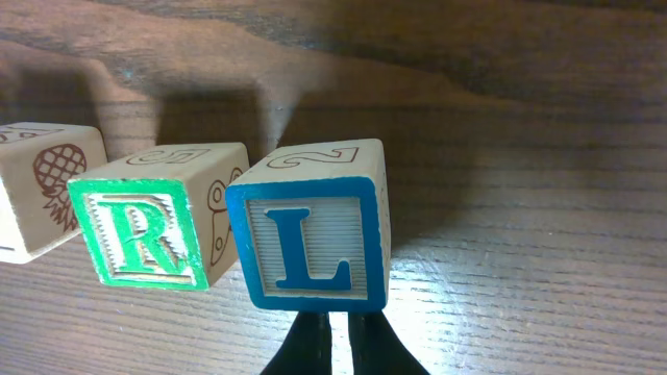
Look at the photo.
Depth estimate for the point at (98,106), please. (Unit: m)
0.100 m or so.

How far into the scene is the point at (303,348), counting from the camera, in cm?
Close to 6.1 cm.

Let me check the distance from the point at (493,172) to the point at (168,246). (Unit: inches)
The distance is about 3.1 in.

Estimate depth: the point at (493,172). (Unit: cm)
The point at (493,172) sits about 8.5 cm away.

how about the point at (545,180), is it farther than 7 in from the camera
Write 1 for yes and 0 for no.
0

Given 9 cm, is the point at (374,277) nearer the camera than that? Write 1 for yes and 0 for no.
1

